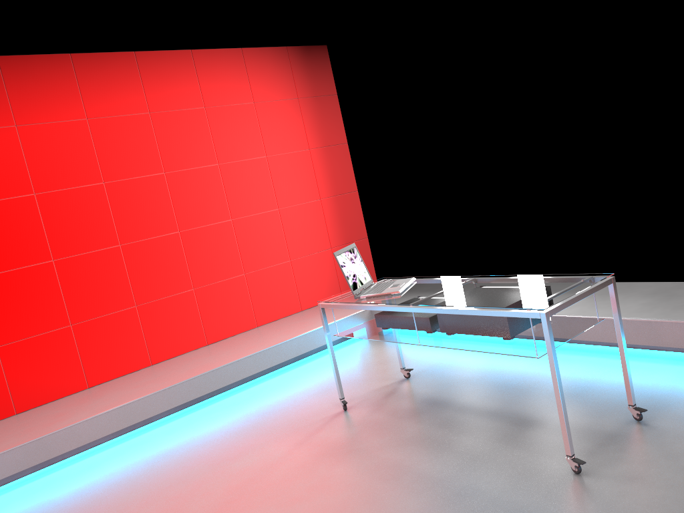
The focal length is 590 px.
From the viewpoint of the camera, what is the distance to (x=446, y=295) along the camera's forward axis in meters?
2.92

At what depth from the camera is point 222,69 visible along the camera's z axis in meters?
5.27

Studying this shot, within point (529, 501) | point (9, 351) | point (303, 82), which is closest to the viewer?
point (529, 501)

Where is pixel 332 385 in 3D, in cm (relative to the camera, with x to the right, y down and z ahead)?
(-7, 89, 412)

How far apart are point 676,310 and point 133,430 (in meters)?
3.51

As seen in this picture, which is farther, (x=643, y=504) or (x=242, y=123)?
(x=242, y=123)

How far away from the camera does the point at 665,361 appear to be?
328cm

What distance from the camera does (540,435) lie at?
276 centimetres

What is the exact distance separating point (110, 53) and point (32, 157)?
1049 millimetres

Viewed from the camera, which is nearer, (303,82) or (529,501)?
(529,501)

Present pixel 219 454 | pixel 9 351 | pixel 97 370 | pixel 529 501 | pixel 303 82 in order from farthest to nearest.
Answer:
pixel 303 82
pixel 97 370
pixel 9 351
pixel 219 454
pixel 529 501

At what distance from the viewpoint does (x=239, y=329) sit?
527 centimetres

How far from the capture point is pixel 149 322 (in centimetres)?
479

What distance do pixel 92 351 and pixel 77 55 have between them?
7.43ft

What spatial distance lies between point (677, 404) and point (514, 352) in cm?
91

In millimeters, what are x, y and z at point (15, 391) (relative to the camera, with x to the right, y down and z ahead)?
(-2312, 956, 4189)

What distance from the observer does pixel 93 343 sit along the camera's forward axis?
452 centimetres

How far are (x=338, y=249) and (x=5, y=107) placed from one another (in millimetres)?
3104

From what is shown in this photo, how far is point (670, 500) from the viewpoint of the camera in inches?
82.2

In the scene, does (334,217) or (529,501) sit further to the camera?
(334,217)

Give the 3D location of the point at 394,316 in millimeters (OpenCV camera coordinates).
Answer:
(288, 329, 3258)

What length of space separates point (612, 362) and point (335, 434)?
1651mm

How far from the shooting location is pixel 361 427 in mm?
3290
